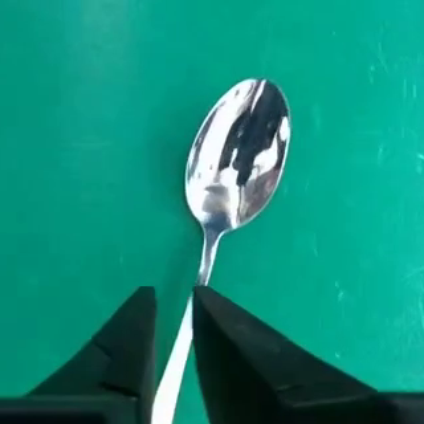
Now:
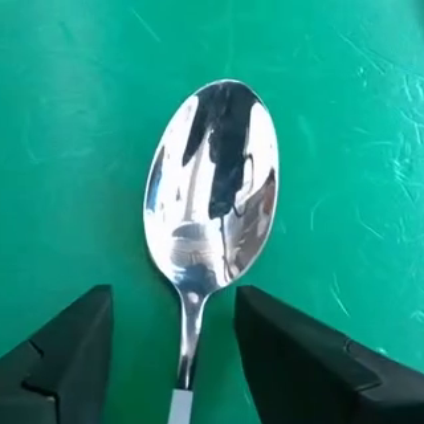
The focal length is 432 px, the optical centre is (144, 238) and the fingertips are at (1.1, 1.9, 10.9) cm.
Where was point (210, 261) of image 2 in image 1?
[228, 210]
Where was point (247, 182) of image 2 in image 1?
[259, 165]
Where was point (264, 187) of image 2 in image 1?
[271, 171]
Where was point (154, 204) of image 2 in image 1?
[193, 172]
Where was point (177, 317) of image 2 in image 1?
[200, 246]
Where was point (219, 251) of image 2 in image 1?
[235, 204]
